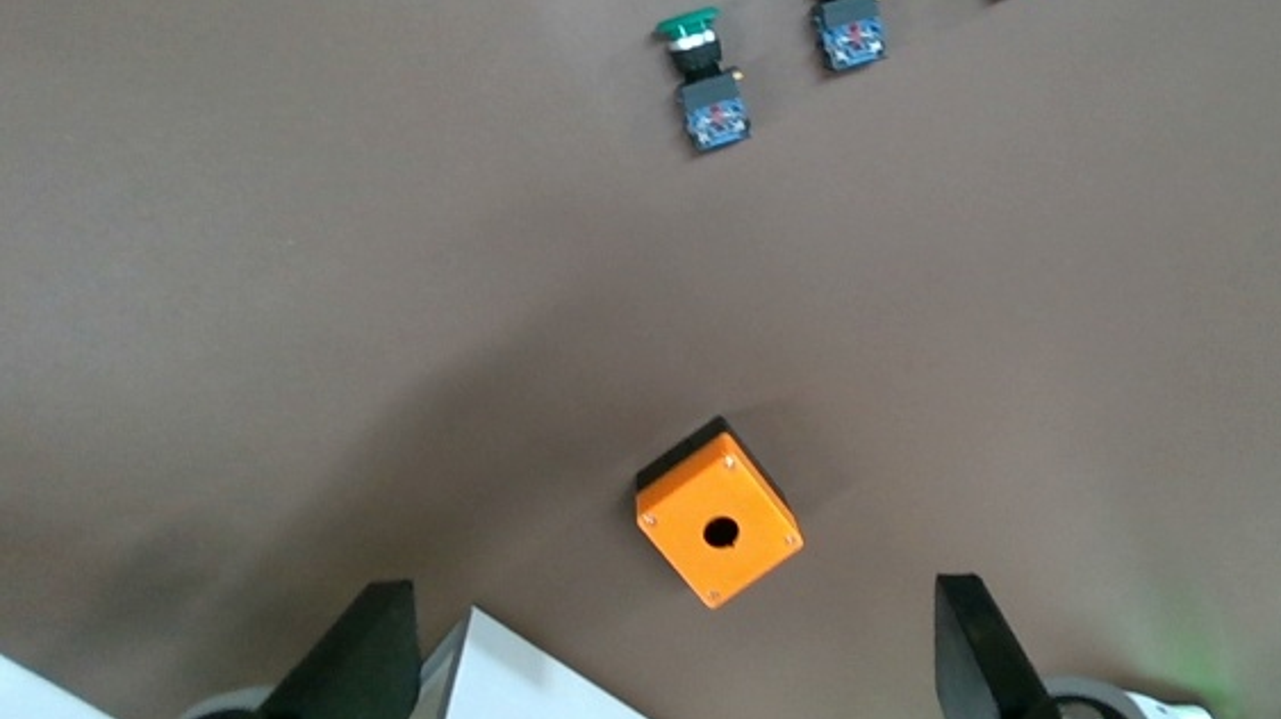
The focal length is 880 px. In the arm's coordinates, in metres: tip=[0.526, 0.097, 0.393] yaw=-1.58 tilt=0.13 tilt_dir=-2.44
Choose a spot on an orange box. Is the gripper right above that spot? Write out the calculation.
Orange box: pixel (715, 517)
Going straight down, the gripper lands at: (655, 234)
Offset right in the picture ≈ 0.031 m
Offset up in the picture ≈ -0.167 m
Picture right, in the arm's axes = (cos(yaw), sin(yaw)) = (cos(-1.58), sin(-1.58)) = (-0.009, -1.000)
Picture up, in the arm's axes = (-sin(yaw), cos(yaw)) = (1.000, -0.009)
Move = offset right × picture right + offset up × picture up = 0.031 × (-0.009, -1.000) + (-0.167) × (1.000, -0.009) = (-0.167, -0.029) m
Goal = tip + move = (0.526, 0.097) + (-0.167, -0.029) = (0.359, 0.068) m
Distance to move = √((-0.167)² + (-0.029)²) = 0.169 m
Lined up (within 0.02 m)? 0.169 ≥ 0.02, so no
